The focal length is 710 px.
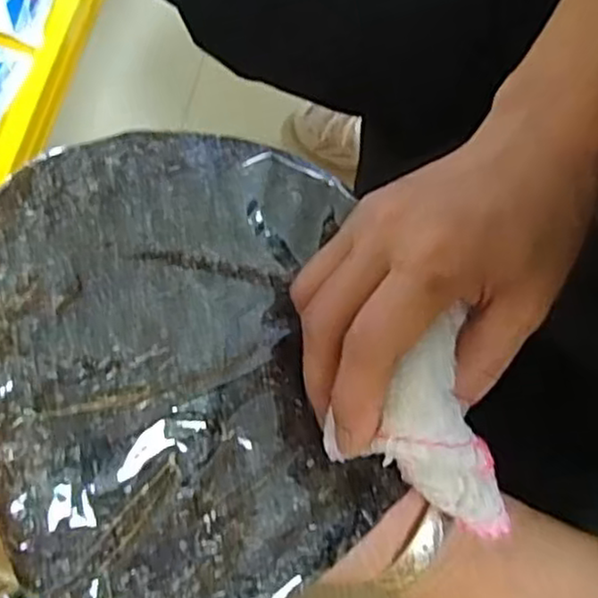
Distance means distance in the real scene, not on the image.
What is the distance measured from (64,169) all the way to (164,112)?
28.99 inches

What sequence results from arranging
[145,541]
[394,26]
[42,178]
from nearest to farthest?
[145,541] < [42,178] < [394,26]

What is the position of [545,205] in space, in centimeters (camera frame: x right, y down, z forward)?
(8.6, -3.4, 25.8)

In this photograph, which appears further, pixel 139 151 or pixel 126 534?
pixel 139 151

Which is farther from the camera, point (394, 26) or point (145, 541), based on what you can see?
point (394, 26)

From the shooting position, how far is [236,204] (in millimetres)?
310

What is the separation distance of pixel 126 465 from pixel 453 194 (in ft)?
0.505

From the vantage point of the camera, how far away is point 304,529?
0.260m

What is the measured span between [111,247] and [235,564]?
13.1 cm

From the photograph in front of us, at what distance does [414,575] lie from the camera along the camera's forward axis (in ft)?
0.927

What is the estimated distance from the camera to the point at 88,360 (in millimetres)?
270

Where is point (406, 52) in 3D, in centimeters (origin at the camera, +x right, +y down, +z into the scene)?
(7.8, -18.7, 53.3)

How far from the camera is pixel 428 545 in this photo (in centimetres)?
27.8

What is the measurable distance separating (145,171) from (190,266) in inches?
1.84

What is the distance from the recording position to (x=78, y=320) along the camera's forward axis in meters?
0.273

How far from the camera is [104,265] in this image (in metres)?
0.283

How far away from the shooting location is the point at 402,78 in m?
0.542

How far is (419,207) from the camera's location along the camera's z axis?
0.253 meters

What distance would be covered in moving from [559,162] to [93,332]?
185 mm

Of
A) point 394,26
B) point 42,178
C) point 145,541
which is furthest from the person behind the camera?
point 394,26

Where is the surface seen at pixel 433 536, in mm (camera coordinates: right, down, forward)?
(49, 89, 279)

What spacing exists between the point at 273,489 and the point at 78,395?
81 mm

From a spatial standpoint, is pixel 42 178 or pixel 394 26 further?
pixel 394 26
